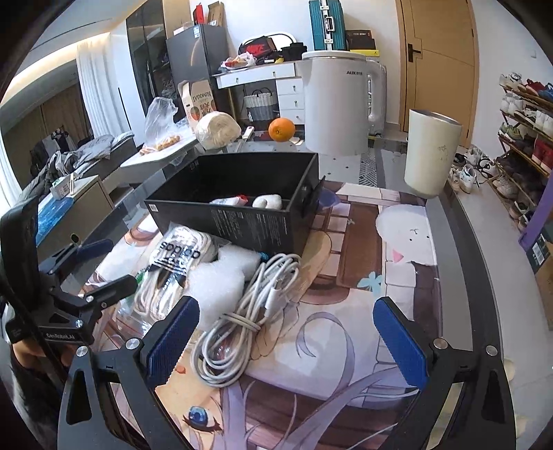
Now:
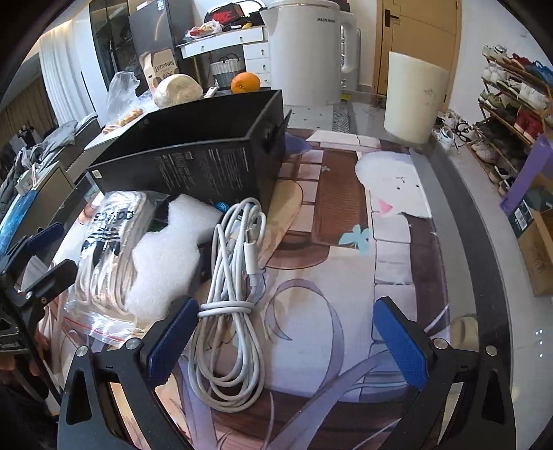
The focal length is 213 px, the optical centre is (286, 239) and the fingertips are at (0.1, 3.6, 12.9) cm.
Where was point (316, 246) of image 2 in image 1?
[339, 288]
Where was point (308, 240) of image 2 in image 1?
[333, 283]
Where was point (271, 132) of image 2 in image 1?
[307, 196]
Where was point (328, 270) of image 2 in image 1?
[347, 307]
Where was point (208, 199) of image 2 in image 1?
[252, 248]
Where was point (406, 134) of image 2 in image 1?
[422, 187]
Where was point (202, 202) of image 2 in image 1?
[248, 251]
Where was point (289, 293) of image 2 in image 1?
[316, 322]
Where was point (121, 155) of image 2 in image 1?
[180, 200]
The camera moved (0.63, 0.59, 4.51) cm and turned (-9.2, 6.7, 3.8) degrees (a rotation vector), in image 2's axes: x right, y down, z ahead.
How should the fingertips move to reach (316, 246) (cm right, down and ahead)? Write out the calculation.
Same point in image 1: (339, 288)
Lens distortion: small
Corrected for the turn = (339, 288) rotated by (9.2, -6.7, -3.8) degrees = (314, 250)
Disparity in y = 250 - 246 = 4 px, too small to triangulate
Estimated depth ≈ 15.2 cm
Right of the camera = (x - centre x) · depth / focal length = (316 - 286) · 15.2 / 213 = 2.1 cm
Down from the camera = (y - centre y) · depth / focal length = (246 - 239) · 15.2 / 213 = 0.5 cm
From the fingertips = (right, down, depth) - fingertips = (2.1, 0.5, 15.2) - (0.1, 3.6, 12.9) = (2.0, -3.1, 2.3) cm
If I closed now, would that point be between the fingertips? no
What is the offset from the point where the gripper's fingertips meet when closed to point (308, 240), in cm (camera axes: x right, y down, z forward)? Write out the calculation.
Same point in image 1: (333, 283)
Lens distortion: small
Corrected for the turn = (333, 283) rotated by (9.2, -6.7, -3.8) degrees = (308, 245)
Disparity in y = 245 - 240 = 5 px, too small to triangulate
Estimated depth ≈ 15.5 cm
Right of the camera = (x - centre x) · depth / focal length = (308 - 286) · 15.5 / 213 = 1.6 cm
Down from the camera = (y - centre y) · depth / focal length = (240 - 239) · 15.5 / 213 = 0.1 cm
From the fingertips = (right, down, depth) - fingertips = (1.6, 0.1, 15.5) - (0.1, 3.6, 12.9) = (1.5, -3.5, 2.6) cm
If I closed now, would that point be between the fingertips? no
